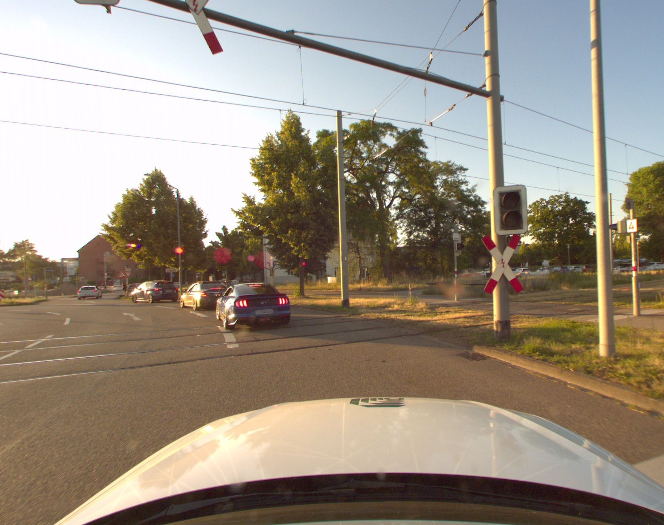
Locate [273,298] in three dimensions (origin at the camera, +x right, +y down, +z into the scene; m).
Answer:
(-1.58, 1.01, 9.60)

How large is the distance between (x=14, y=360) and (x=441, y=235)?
29.5 metres

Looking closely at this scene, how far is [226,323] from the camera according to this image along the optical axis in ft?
34.3

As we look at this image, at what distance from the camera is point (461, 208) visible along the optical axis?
1211 inches

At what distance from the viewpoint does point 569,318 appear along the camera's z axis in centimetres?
898

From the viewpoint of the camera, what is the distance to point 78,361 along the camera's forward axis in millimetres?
6840

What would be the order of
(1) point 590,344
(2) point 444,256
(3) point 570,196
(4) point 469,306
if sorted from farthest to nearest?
(3) point 570,196
(2) point 444,256
(4) point 469,306
(1) point 590,344

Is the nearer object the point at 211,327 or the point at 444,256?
the point at 211,327

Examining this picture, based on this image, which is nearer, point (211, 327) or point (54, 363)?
point (54, 363)

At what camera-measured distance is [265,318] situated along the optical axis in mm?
9495

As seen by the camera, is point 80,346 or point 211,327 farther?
point 211,327

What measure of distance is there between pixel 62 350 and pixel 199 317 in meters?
6.05

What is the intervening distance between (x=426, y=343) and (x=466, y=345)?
83 centimetres

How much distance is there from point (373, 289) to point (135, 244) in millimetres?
22148

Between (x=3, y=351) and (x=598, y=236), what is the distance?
40.5 feet

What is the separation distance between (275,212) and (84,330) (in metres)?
9.79

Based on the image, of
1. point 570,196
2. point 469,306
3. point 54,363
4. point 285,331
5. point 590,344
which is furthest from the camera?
point 570,196

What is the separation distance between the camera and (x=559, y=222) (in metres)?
62.3

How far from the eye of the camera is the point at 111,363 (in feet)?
21.7

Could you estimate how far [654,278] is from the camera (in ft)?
79.3

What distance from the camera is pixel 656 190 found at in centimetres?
6368

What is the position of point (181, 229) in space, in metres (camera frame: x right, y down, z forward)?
(-13.60, -3.00, 32.64)

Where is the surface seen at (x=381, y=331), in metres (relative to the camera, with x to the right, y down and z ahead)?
(1.35, 1.81, 8.68)
